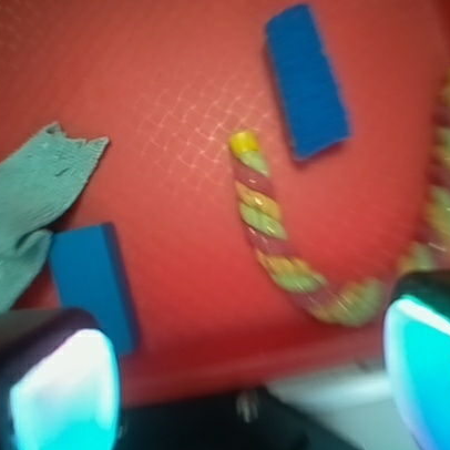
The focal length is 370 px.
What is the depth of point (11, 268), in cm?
16.2
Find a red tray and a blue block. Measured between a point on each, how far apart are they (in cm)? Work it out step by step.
Red tray: at (130, 42), depth ≈ 18.3 cm
Blue block: at (85, 258), depth ≈ 16.6 cm
Offset in the image plane ≈ 10.8 cm
Depth offset = 18.3 − 16.6 = 1.7 cm
Straight-line distance = √(offset in the image plane² + depth offset²) = √(10.8² + 1.7²) = 10.9 cm
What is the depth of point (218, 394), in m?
0.16
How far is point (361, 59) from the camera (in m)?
0.18
